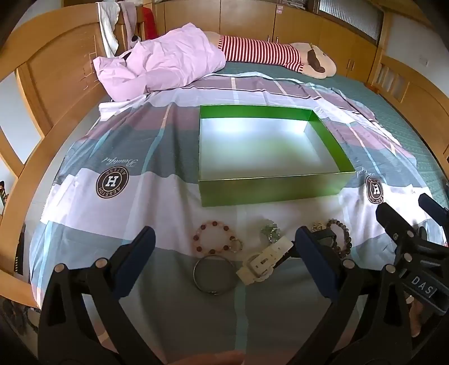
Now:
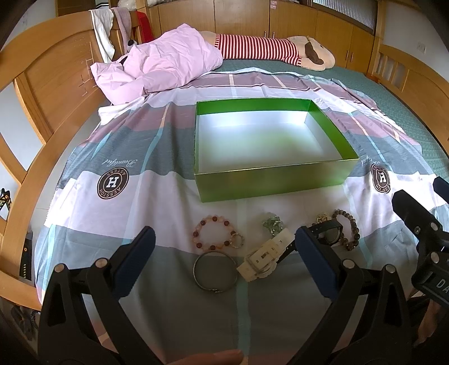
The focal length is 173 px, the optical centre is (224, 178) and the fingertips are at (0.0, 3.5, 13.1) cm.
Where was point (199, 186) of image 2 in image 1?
[201, 190]
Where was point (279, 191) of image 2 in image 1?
[278, 199]
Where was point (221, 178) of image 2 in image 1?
[222, 184]
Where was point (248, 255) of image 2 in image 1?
[248, 261]
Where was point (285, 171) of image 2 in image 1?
[284, 180]
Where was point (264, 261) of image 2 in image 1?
[263, 266]
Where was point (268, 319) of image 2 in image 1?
[264, 320]
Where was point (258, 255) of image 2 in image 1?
[258, 261]
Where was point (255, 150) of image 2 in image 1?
[256, 158]
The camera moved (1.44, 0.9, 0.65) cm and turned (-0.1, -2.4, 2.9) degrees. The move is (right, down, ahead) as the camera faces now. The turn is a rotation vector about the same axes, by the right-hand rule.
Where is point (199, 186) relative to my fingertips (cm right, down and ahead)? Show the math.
Match in image 1: (201, 190)
Lens distortion: too large to triangulate
Depth ~ 23.8 cm
Right of the camera = (x - centre x) * depth / focal length = (199 - 224) * 23.8 / 173 = -3.4 cm
Down from the camera = (y - centre y) * depth / focal length = (186 - 178) * 23.8 / 173 = 1.1 cm
From the fingertips = (right, down, depth) - fingertips = (-3.4, 1.1, 23.8) - (0.0, 3.5, 13.1) = (-3.4, -2.4, 10.7) cm
Would the fingertips close on that exact spot? no
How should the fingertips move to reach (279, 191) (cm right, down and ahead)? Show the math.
Match in image 1: (278, 199)
Lens distortion: small
Without the rotation = (278, 199) rotated by (0.1, 2.4, -2.9) degrees = (287, 196)
Shift in x = 287 - 279 = 8 px, too small to triangulate
Depth ~ 27.3 cm
Right of the camera ~ 9.0 cm
Down from the camera ~ 2.1 cm
From the fingertips = (right, down, depth) - fingertips = (9.0, 2.1, 27.3) - (0.0, 3.5, 13.1) = (9.0, -1.4, 14.2) cm
Would the fingertips close on that exact spot? no
